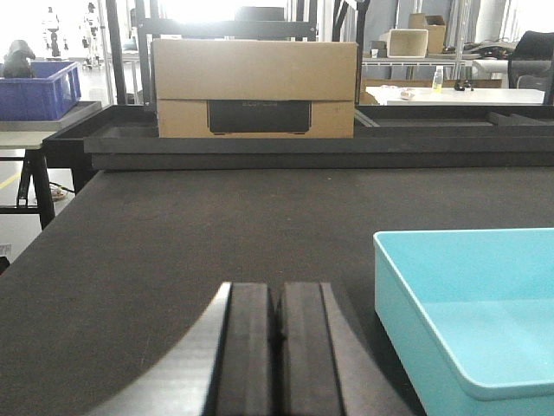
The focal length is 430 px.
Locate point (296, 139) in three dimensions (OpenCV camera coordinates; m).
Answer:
(0.074, -0.118, 1.006)

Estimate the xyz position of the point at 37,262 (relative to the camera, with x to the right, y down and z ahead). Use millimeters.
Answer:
(-335, 106, 643)

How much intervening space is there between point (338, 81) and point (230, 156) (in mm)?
309

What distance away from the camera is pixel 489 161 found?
1067 mm

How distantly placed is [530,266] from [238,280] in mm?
375

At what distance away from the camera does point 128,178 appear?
3.175 ft

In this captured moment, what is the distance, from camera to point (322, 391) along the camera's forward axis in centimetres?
7.6

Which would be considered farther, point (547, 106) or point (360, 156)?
point (547, 106)

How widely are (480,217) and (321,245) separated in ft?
1.08

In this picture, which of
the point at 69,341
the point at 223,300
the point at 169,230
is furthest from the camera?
the point at 169,230

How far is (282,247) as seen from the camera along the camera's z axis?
2.231 ft

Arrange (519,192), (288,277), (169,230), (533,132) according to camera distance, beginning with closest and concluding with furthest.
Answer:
(288,277) < (169,230) < (519,192) < (533,132)

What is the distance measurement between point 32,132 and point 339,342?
5.307ft

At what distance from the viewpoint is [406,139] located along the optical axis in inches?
40.62

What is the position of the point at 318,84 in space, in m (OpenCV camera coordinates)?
(0.128, -0.249, 1.015)

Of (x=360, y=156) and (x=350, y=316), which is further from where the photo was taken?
(x=360, y=156)

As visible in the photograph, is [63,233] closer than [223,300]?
No

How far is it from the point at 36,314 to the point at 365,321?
1.297 ft

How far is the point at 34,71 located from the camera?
175.3 centimetres

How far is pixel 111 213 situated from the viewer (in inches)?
31.58

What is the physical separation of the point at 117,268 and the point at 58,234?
174mm

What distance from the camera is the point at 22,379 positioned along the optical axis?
1.417ft

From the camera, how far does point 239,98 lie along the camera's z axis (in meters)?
1.01
